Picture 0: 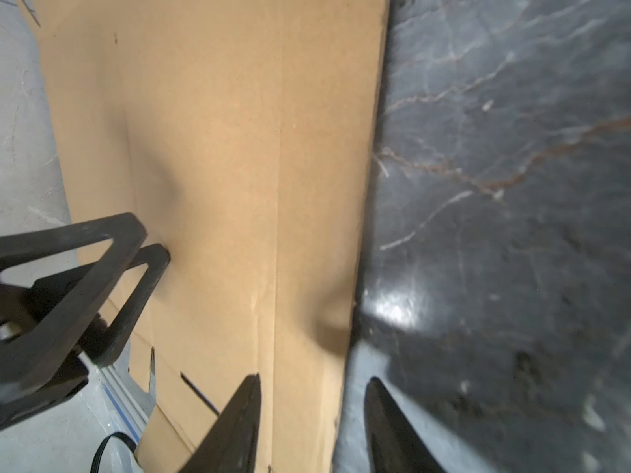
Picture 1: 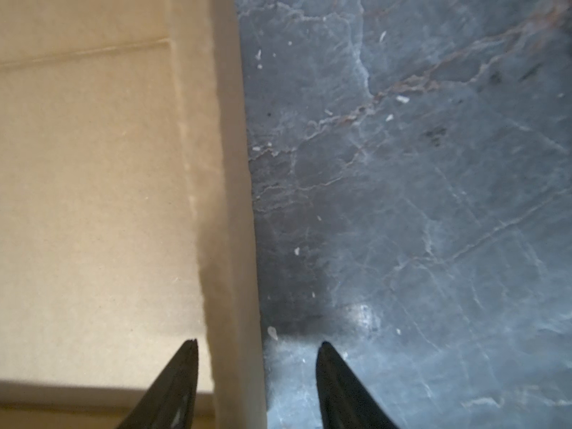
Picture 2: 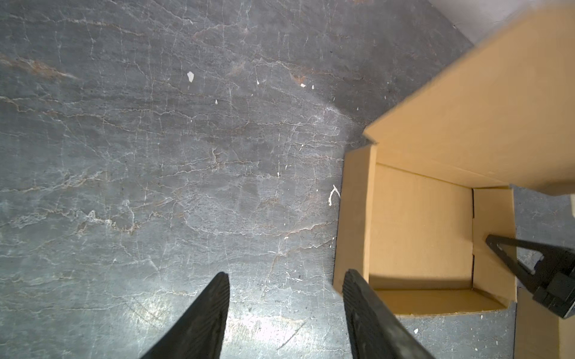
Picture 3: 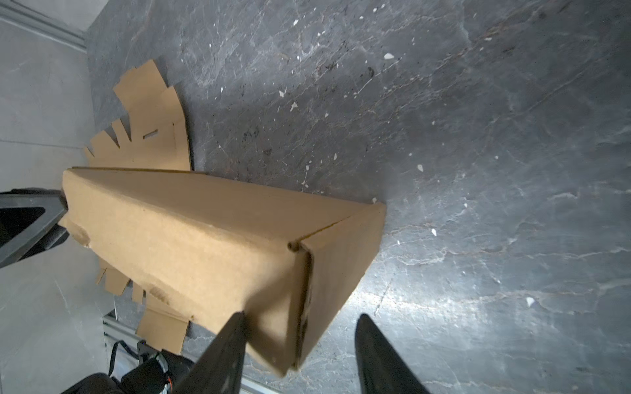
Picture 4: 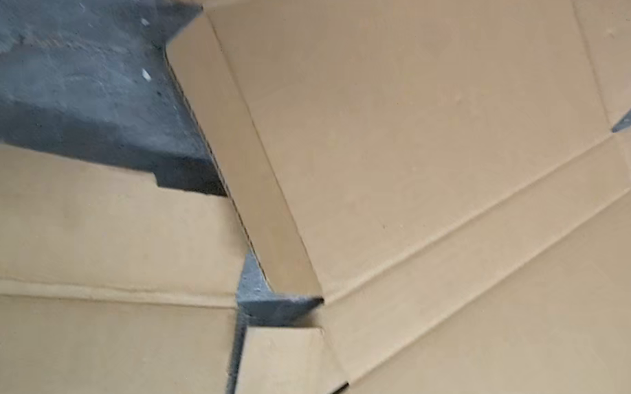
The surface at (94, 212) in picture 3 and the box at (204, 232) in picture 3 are 13.8 cm apart.
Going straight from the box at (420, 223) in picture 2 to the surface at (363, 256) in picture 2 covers 15.5 cm.
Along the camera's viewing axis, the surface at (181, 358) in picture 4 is 23.1 cm out.
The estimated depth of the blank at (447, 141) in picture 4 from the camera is 28.6 cm.
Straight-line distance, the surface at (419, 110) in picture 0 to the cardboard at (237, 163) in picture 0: 8.1 cm.
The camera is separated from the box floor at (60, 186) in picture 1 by 9.6 cm.
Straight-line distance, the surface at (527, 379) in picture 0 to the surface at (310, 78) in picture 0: 11.0 cm.
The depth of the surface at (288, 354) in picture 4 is 24.5 cm.
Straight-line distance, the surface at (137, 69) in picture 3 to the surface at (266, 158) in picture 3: 31.4 cm.
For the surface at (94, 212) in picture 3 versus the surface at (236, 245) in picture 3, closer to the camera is the surface at (236, 245) in picture 3.
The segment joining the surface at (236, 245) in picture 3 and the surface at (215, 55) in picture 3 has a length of 34.3 cm.
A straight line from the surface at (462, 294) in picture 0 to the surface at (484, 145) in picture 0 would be 4.0 cm long.
